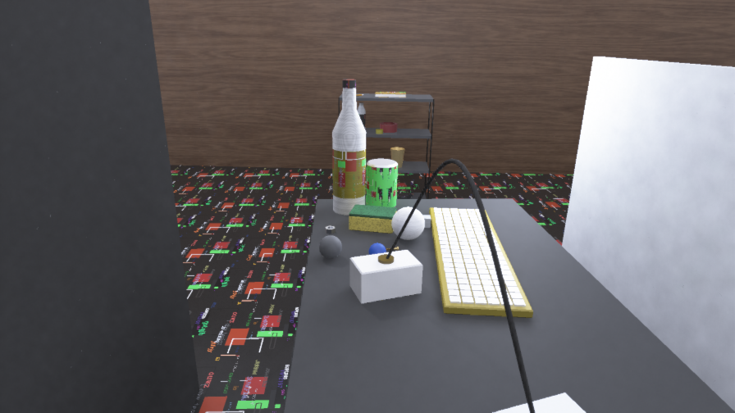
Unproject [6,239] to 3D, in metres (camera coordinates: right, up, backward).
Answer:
(-0.456, -0.042, -0.598)

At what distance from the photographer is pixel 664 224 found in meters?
0.88

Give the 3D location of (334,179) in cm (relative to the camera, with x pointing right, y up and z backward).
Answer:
(-7.6, 6.3, -108.4)

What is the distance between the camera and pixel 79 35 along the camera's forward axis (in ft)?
2.51

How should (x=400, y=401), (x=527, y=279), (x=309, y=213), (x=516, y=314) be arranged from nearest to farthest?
(x=400, y=401) < (x=516, y=314) < (x=527, y=279) < (x=309, y=213)

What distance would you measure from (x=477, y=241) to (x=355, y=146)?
1.100 ft

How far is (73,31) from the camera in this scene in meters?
0.75

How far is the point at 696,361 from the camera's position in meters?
0.80

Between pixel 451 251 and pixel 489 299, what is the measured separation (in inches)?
6.90

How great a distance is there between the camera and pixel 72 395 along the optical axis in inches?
29.20

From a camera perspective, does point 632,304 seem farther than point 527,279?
Yes

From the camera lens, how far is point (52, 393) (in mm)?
690

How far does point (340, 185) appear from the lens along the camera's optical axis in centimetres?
107.4

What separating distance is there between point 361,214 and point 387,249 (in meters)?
0.12

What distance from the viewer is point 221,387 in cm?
141.0

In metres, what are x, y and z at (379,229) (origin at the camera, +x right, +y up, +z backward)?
(0.025, -0.047, -0.993)

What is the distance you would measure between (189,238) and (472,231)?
1.86 meters

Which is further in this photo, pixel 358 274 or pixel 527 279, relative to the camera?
pixel 527 279

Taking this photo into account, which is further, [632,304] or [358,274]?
[632,304]

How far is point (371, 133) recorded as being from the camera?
283.1 centimetres

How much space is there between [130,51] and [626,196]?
1.06m

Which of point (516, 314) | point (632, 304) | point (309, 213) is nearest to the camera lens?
point (516, 314)

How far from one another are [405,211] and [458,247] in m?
0.12
